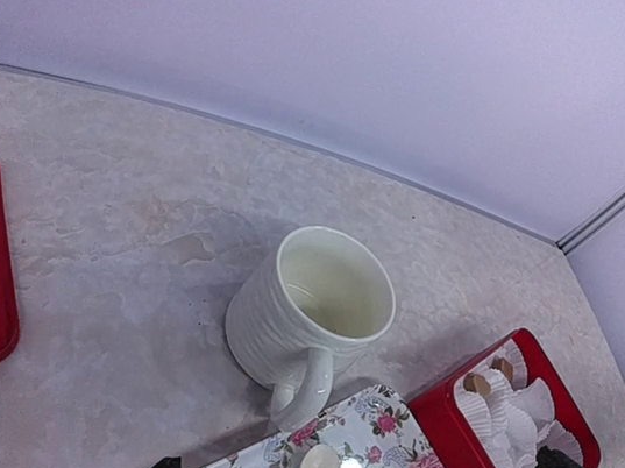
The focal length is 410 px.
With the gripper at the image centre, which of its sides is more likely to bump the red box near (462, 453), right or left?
right

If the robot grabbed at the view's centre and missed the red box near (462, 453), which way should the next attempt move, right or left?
right

